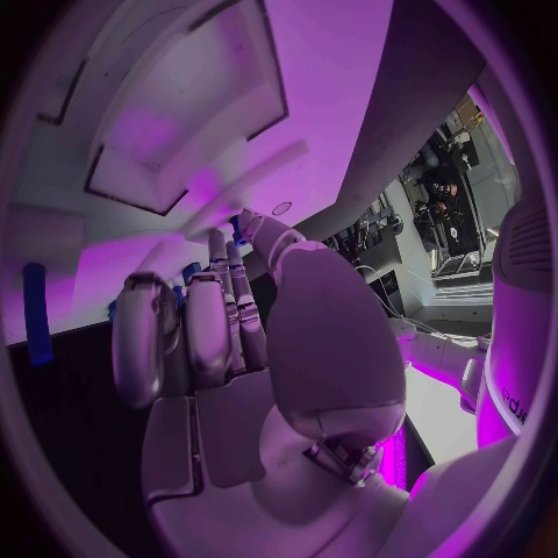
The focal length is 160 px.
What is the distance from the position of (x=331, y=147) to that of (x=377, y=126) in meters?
0.050

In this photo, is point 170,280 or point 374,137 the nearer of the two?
point 374,137

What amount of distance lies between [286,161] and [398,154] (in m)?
0.194

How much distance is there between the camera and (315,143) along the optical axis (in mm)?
95

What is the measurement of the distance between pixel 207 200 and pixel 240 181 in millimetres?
26

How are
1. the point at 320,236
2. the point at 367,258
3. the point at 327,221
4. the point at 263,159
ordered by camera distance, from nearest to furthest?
1. the point at 263,159
2. the point at 327,221
3. the point at 320,236
4. the point at 367,258

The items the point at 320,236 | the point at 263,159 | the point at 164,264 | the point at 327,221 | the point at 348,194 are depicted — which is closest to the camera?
the point at 263,159

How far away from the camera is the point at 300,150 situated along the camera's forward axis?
0.305ft

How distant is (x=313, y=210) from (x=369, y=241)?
1.408 meters

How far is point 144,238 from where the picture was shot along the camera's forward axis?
0.092 metres

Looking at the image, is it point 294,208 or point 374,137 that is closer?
point 374,137

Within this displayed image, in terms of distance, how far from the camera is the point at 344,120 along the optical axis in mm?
80

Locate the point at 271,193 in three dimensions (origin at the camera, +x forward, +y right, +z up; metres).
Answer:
(0.122, -0.003, 0.056)

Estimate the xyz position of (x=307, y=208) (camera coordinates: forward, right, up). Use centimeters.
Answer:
(20.5, 4.5, 7.7)

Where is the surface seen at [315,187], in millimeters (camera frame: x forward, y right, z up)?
(158, 45, 80)

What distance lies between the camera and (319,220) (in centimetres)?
30.3

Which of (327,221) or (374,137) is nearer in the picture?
(374,137)

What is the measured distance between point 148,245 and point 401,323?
54.2 cm

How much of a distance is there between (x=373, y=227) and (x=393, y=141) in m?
1.454

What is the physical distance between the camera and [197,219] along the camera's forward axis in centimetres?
10.9

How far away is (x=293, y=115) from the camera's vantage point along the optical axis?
0.220 feet

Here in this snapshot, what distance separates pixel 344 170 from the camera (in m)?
0.148

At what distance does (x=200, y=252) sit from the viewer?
6.14 inches
